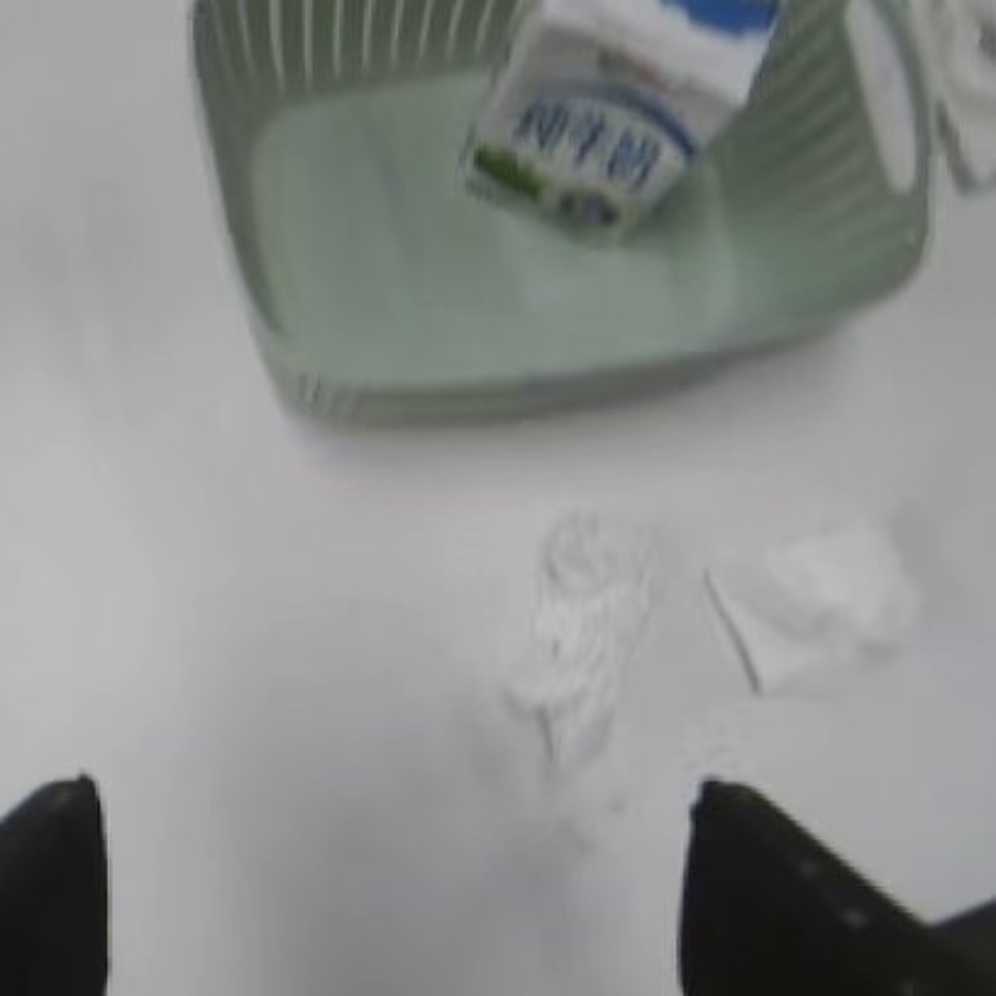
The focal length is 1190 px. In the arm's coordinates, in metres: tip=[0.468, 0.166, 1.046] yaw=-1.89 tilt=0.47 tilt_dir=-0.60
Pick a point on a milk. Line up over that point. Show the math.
Milk: at (611, 111)
Going straight down, the gripper lands at: (263, 727)
Offset right in the picture ≈ 0.096 m
Offset up in the picture ≈ 0.185 m
Picture right, in the arm's axes = (cos(yaw), sin(yaw)) = (cos(-1.89), sin(-1.89)) = (-0.314, -0.949)
Picture up, in the arm's axes = (-sin(yaw), cos(yaw)) = (0.949, -0.314)
Move = offset right · picture right + offset up · picture up = 0.096 · (-0.314, -0.949) + 0.185 · (0.949, -0.314) = (0.145, -0.149) m
Target = tip + move = (0.468, 0.166) + (0.145, -0.149) = (0.613, 0.017) m
Distance to move = √(0.145² + (-0.149)²) = 0.208 m
Lined up already (within 0.02 m)? 0.208 ≥ 0.02, so no
